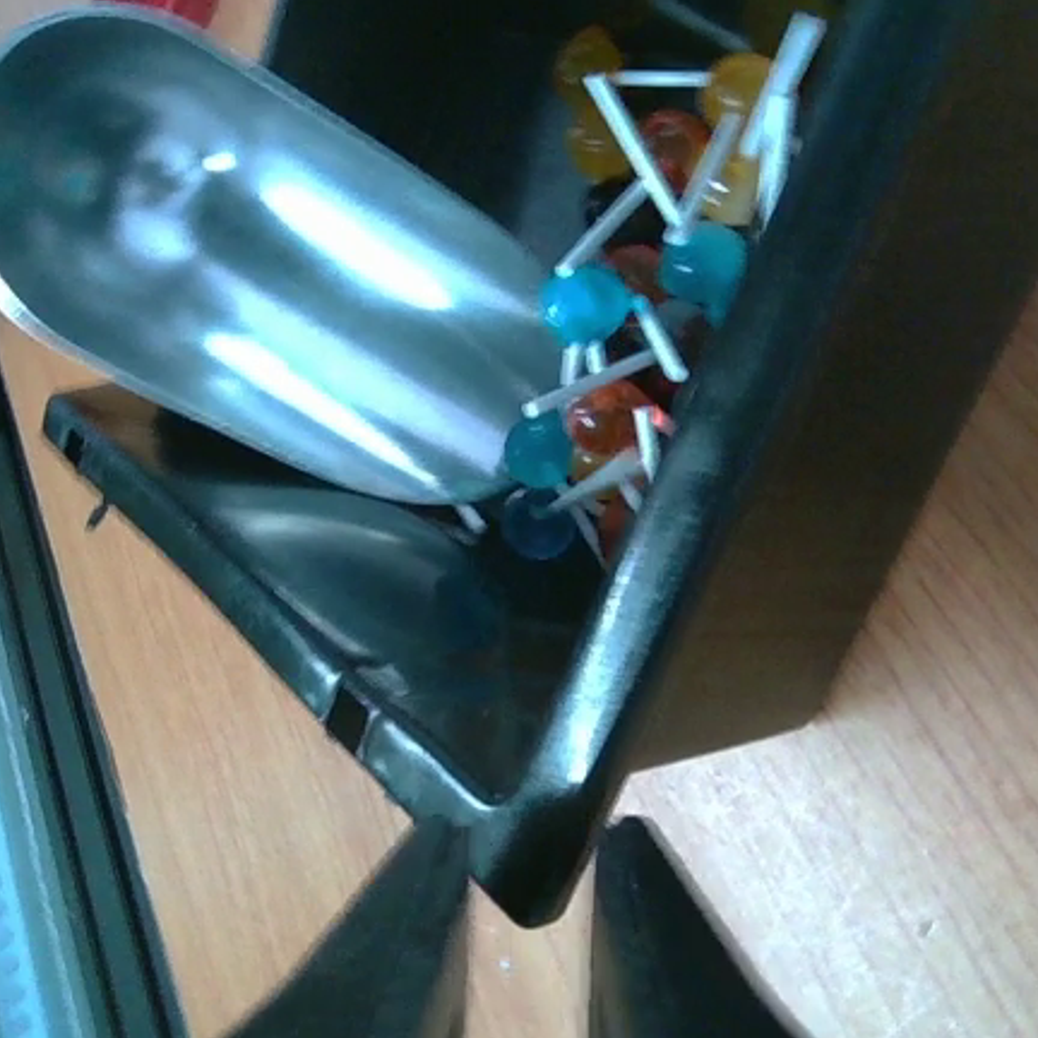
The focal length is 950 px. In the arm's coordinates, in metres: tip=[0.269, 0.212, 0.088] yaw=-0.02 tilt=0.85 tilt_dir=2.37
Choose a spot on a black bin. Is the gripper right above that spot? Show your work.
Black bin: at (498, 683)
Going straight down, the gripper lands at: (563, 863)
Error right in the picture ≈ -0.032 m
Error up in the picture ≈ 0.016 m
Picture right, in the arm's axes = (cos(yaw), sin(yaw)) = (cos(-0.02), sin(-0.02)) = (1.000, -0.020)
Picture up, in the arm's axes = (-sin(yaw), cos(yaw)) = (0.020, 1.000)
Move = error right × picture right + error up × picture up = -0.032 × (1.000, -0.020) + 0.016 × (0.020, 1.000) = (-0.032, 0.017) m
Target = tip + move = (0.269, 0.212) + (-0.032, 0.017) = (0.237, 0.229) m
Distance to move = √((-0.032)² + 0.017²) = 0.036 m
Lined up (within 0.02 m)? 0.036 ≥ 0.02, so no
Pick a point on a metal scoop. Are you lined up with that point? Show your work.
Metal scoop: at (157, 207)
Going straight down, the gripper lands at: (563, 863)
Error right in the picture ≈ -0.089 m
Error up in the picture ≈ 0.096 m
Picture right, in the arm's axes = (cos(yaw), sin(yaw)) = (cos(-0.02), sin(-0.02)) = (1.000, -0.020)
Picture up, in the arm's axes = (-sin(yaw), cos(yaw)) = (0.020, 1.000)
Move = error right × picture right + error up × picture up = -0.089 × (1.000, -0.020) + 0.096 × (0.020, 1.000) = (-0.087, 0.098) m
Target = tip + move = (0.269, 0.212) + (-0.087, 0.098) = (0.182, 0.310) m
Distance to move = √((-0.087)² + 0.098²) = 0.131 m
Lined up (within 0.02 m)? 0.131 ≥ 0.02, so no
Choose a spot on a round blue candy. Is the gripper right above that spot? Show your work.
Round blue candy: at (585, 303)
Going straight down, the gripper lands at: (563, 863)
Error right in the picture ≈ -0.036 m (measured parallel to the ground, though from here the point appears right of the landing spot)
Error up in the picture ≈ 0.081 m
Picture right, in the arm's axes = (cos(yaw), sin(yaw)) = (cos(-0.02), sin(-0.02)) = (1.000, -0.020)
Picture up, in the arm's axes = (-sin(yaw), cos(yaw)) = (0.020, 1.000)
Move = error right × picture right + error up × picture up = -0.036 × (1.000, -0.020) + 0.081 × (0.020, 1.000) = (-0.034, 0.082) m
Target = tip + move = (0.269, 0.212) + (-0.034, 0.082) = (0.235, 0.294) m
Distance to move = √((-0.034)² + 0.082²) = 0.089 m
Lined up (within 0.02 m)? 0.089 ≥ 0.02, so no
